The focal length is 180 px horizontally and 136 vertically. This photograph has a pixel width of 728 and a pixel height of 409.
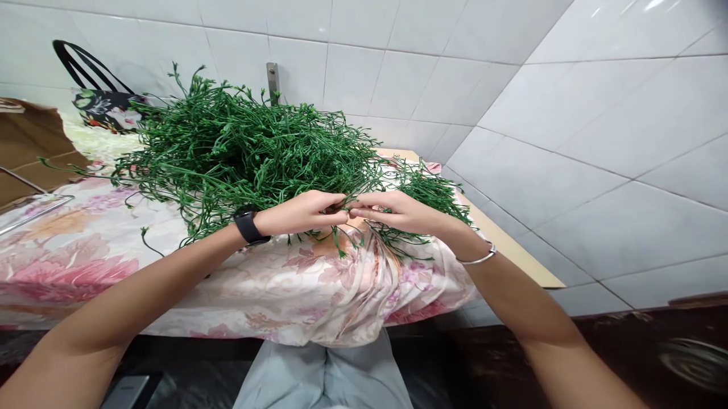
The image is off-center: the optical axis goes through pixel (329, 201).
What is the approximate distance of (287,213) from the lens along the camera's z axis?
18.7 cm

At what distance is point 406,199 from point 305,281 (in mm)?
177

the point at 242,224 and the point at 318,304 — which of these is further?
the point at 318,304

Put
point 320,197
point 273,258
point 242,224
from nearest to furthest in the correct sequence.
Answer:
point 242,224, point 320,197, point 273,258

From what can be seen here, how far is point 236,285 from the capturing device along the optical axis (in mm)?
213

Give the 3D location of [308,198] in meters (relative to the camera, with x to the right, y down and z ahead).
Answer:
(-0.024, -0.004, 0.201)

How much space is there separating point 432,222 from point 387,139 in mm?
596

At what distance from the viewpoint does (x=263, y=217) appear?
0.185 metres

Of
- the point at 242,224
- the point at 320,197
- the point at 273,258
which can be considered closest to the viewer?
the point at 242,224

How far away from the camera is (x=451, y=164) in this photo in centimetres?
73.5

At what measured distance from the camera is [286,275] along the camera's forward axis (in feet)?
0.724

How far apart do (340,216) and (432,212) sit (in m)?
0.101

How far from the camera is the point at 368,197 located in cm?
21.7

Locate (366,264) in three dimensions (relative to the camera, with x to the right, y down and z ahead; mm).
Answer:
(48, 111, 239)

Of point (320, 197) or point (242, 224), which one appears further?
point (320, 197)

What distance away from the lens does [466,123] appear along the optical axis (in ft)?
2.058

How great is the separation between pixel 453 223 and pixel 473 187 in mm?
572

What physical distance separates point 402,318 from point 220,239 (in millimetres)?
362

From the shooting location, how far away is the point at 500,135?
1.802ft

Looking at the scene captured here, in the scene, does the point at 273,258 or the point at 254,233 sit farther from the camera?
the point at 273,258

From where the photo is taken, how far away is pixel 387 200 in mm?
206

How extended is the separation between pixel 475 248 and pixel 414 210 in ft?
0.284

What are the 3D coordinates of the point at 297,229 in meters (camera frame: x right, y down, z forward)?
(-0.035, 0.039, 0.189)
